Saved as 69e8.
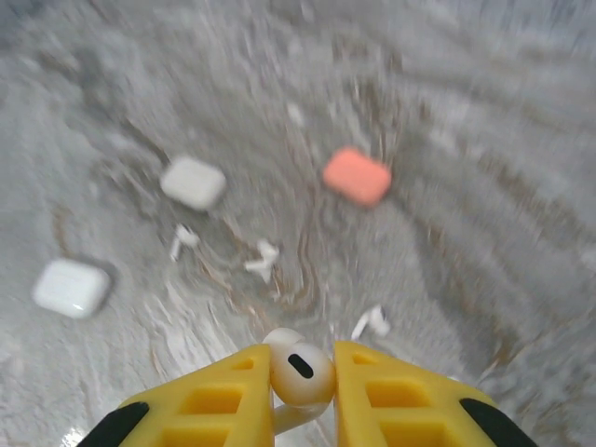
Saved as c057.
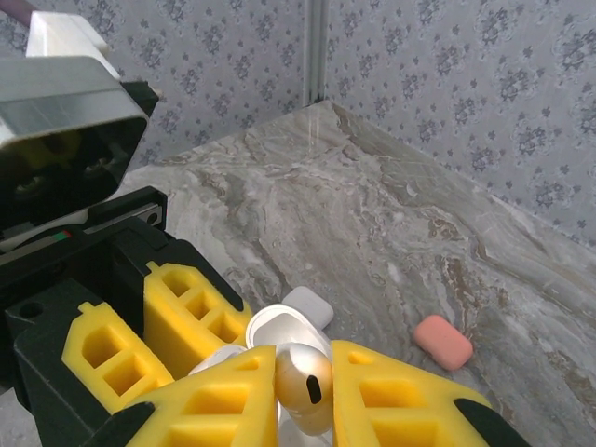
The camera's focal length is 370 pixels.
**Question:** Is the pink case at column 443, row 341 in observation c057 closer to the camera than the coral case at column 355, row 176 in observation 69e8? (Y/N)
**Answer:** N

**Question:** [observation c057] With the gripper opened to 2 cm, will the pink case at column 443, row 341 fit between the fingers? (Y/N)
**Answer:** N

